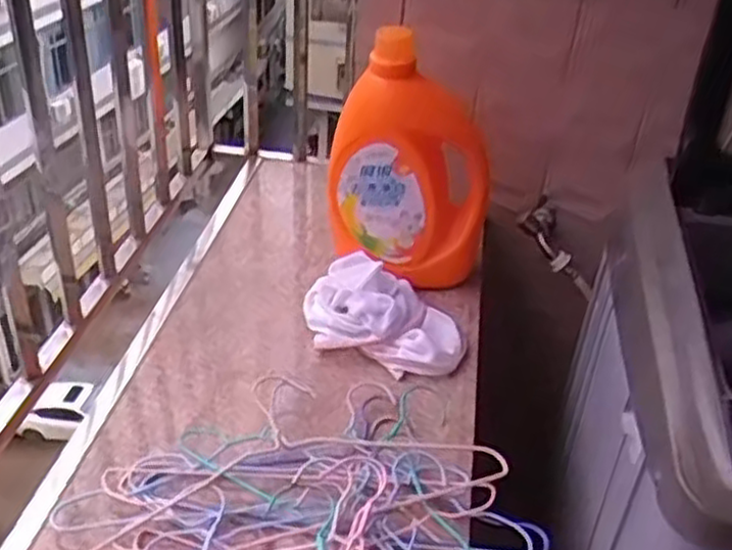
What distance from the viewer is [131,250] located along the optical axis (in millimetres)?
1183

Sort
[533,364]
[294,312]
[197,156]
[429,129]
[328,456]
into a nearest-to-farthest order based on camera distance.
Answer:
1. [328,456]
2. [429,129]
3. [294,312]
4. [533,364]
5. [197,156]

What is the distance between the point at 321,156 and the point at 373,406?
651mm

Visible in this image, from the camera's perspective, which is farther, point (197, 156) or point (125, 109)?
point (197, 156)

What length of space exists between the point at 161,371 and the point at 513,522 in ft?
1.996

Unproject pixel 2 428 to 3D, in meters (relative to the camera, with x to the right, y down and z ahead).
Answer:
(-0.394, 0.167, 0.848)

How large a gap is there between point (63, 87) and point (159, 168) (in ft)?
0.977

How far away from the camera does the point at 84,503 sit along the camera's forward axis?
775mm

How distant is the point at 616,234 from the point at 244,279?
56.5 centimetres

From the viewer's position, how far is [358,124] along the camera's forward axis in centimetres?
102.9

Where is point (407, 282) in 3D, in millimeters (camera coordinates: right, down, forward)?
(56, 10, 1047)

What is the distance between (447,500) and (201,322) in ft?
1.705

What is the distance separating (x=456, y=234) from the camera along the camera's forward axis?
108.8 cm

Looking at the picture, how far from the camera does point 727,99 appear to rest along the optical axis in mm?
1023

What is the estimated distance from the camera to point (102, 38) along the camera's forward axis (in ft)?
3.312

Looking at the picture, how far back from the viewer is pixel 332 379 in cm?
95.5

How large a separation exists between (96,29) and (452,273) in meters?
0.573

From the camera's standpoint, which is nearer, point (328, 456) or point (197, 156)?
point (328, 456)

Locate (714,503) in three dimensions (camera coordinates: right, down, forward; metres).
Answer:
(0.279, 0.183, 0.627)

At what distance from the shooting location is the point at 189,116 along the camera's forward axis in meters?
1.303

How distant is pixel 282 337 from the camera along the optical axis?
42.32 inches

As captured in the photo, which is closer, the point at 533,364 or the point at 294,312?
the point at 294,312

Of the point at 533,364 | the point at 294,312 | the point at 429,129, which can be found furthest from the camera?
the point at 533,364
